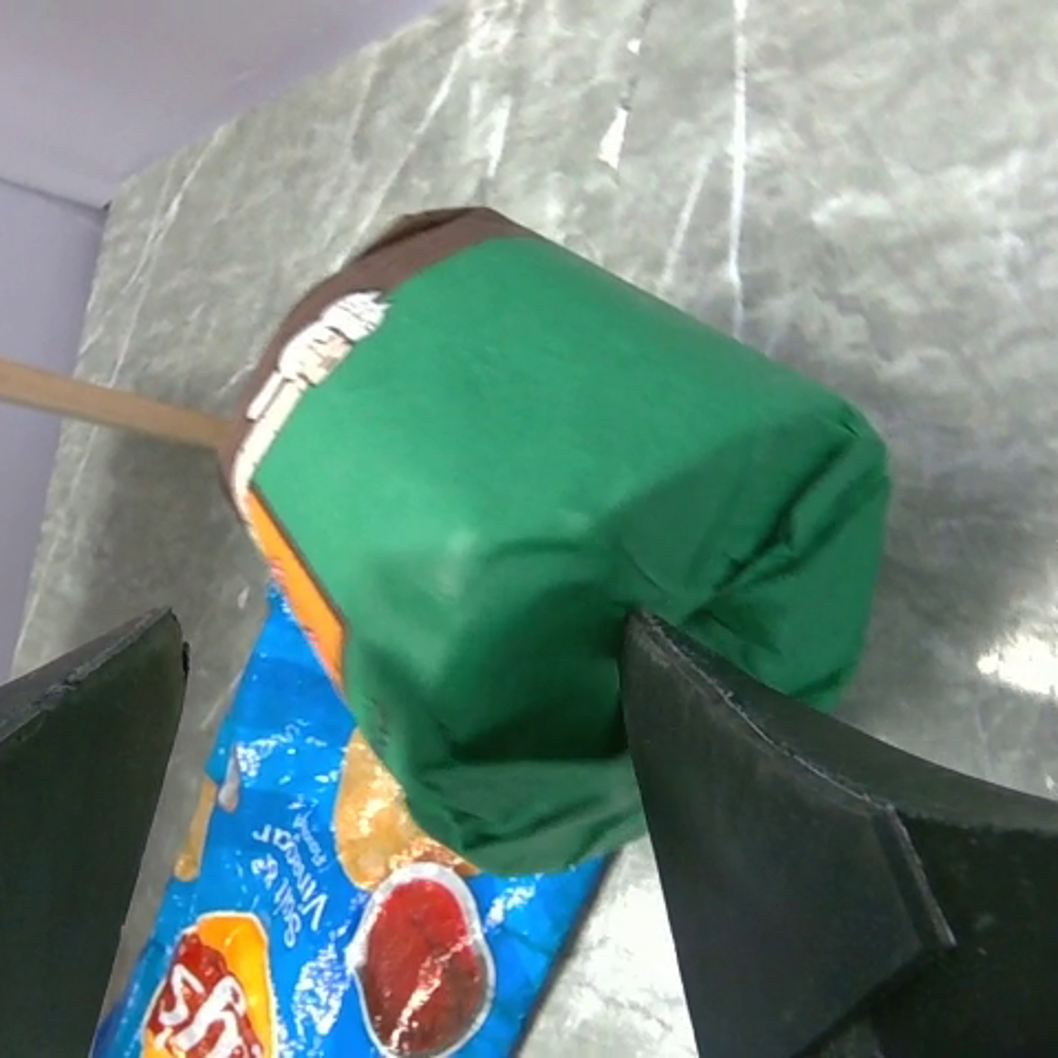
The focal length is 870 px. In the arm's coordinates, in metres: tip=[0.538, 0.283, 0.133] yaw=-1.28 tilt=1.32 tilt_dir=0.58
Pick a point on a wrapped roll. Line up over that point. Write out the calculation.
Wrapped roll: pixel (556, 598)
Going straight down, the gripper lands at: (398, 632)
Error right in the image ≈ 0.025 m
Error up in the image ≈ 0.003 m
Image right, in the arm's axes = (cos(yaw), sin(yaw)) = (cos(-1.28), sin(-1.28)) = (0.287, -0.958)
Image up, in the arm's axes = (-sin(yaw), cos(yaw)) = (0.958, 0.287)
Move = error right × image right + error up × image up = 0.025 × (0.287, -0.958) + 0.003 × (0.958, 0.287) = (0.010, -0.023) m
Target = tip + move = (0.538, 0.283) + (0.010, -0.023) = (0.548, 0.260) m
Length of the move = √(0.010² + (-0.023)²) = 0.025 m
Lined up before the move (within 0.02 m)? 0.025 ≥ 0.02, so no
